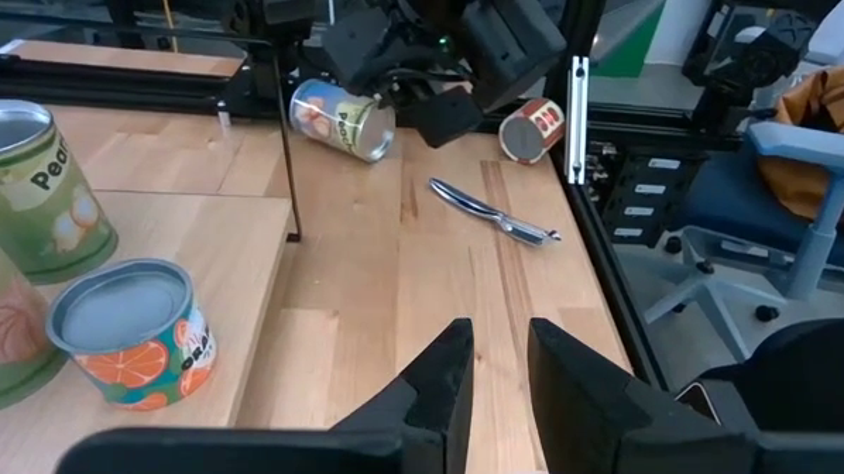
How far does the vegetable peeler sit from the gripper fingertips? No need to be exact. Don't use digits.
three hundred eighty-two millimetres

